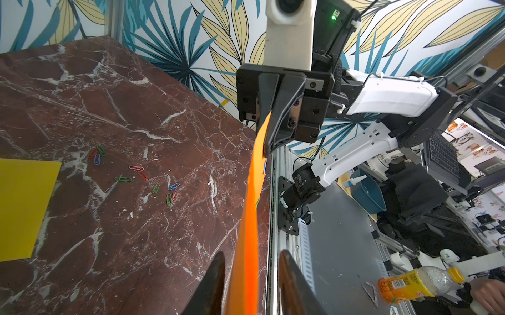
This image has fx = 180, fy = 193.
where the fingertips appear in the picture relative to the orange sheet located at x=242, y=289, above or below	above
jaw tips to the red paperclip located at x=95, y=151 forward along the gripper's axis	26.6 cm
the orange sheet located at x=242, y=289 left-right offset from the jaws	left: 0.4 cm
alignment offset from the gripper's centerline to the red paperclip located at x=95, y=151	left: 32.1 cm and down: 6.7 cm
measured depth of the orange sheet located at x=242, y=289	6.4 cm
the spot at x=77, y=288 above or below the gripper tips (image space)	below
